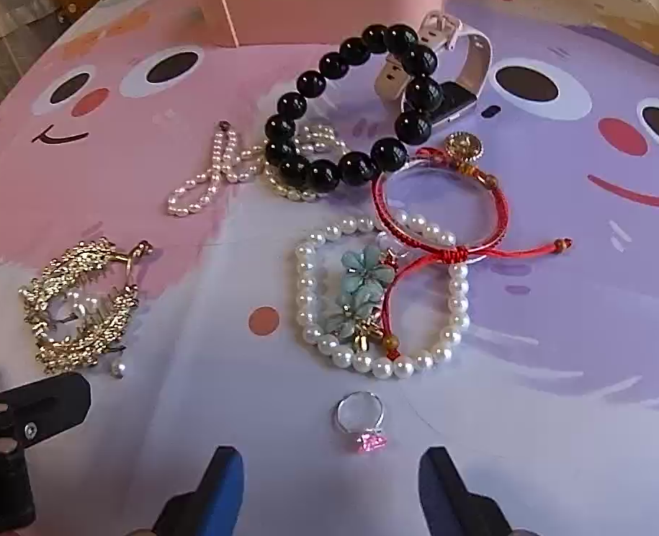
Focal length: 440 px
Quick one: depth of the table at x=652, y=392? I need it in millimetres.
137 mm

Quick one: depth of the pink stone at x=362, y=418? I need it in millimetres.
149 mm

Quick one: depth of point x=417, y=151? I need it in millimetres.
208 mm

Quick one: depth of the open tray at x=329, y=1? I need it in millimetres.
250 mm

